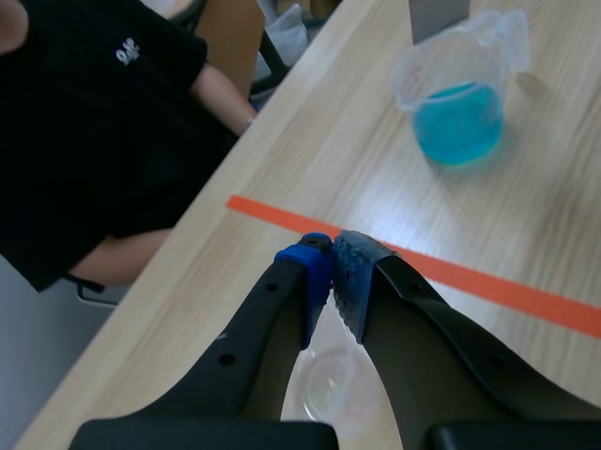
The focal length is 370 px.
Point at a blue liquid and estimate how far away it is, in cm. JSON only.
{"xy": [457, 128], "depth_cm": 30.1}
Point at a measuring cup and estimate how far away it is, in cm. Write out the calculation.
Position in the image: (449, 79)
Opposite edges: (447, 30), (500, 137)
Size in the image = √((500 − 447)² + (137 − 30)²) = 119 px
Real size ≈ 10.4 cm
Depth = focal length × real size / size in the image = 370 × 10.4 / 119 = 32.3 cm
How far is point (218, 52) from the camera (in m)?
1.234
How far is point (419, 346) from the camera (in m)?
0.081
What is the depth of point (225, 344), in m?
0.071
